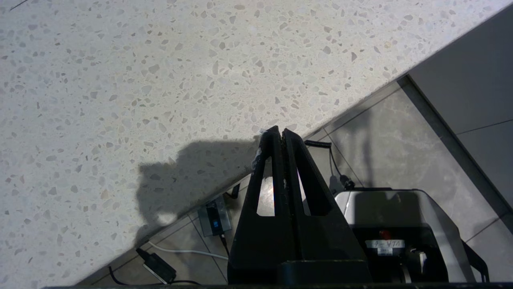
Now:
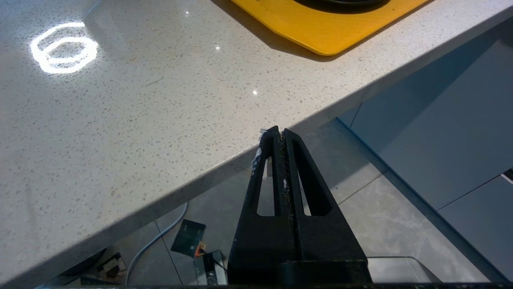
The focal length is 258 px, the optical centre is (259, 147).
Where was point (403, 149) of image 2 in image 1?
[438, 62]
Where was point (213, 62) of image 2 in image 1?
out of view
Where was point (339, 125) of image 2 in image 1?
hidden
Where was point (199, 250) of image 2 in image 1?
hidden
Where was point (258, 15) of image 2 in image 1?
out of view
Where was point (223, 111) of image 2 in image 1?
[188, 85]
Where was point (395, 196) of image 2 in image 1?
[411, 114]
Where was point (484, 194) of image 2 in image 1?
out of view
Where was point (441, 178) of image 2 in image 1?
[475, 101]
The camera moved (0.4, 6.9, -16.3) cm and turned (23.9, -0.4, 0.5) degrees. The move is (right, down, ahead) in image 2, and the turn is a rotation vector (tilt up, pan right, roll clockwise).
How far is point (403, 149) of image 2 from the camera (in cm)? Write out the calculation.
In image 1: (438, 62)
Lens distortion: small
With the camera's turn undone = (438, 62) rotated by (-23.9, 0.4, -0.5) degrees = (432, 171)
Shift in x = 432 - 403 = 29 px
Pixels from centre = 432 - 259 = 173 px
Depth = (focal length × move right - pixels from centre × move ahead) / shift = (258 × 0.4 - 173 × (-16.3)) / 29 = (103.2 - (-2819.9)) / 29 = 2923.1 / 29 = 100.8 cm
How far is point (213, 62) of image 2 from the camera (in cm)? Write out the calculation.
In image 1: out of view, so can't triangulate
Estimated depth ≈ 35.1 cm
